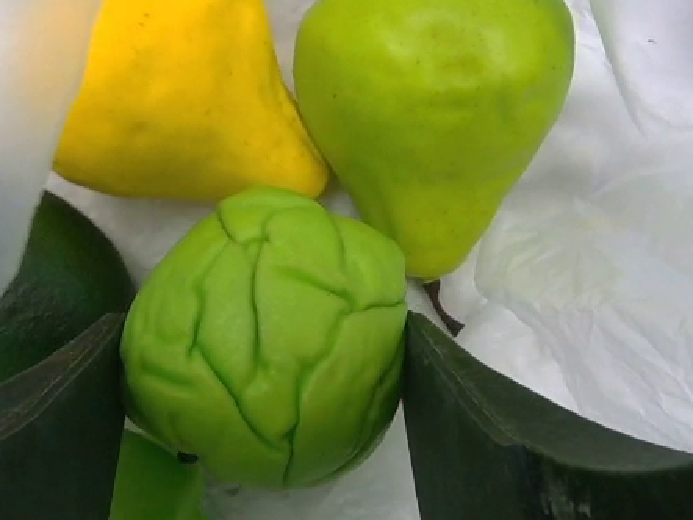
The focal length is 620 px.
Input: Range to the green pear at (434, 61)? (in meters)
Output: 0.135 meters
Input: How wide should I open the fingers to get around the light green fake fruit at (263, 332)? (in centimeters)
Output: 5.9 centimeters
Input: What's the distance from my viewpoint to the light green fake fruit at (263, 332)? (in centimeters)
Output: 11.5 centimeters
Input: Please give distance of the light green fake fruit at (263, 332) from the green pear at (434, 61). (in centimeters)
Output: 7.0 centimeters
